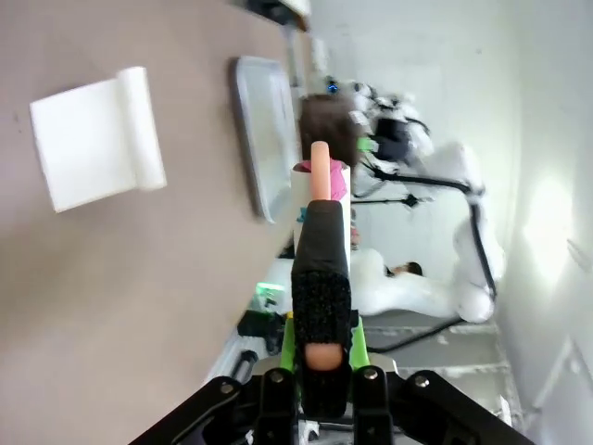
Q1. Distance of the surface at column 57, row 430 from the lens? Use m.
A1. 0.219 m

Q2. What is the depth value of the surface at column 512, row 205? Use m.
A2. 3.101 m

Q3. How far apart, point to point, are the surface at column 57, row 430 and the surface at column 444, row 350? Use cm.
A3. 357.4 cm

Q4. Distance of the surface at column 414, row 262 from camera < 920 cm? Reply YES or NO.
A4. YES

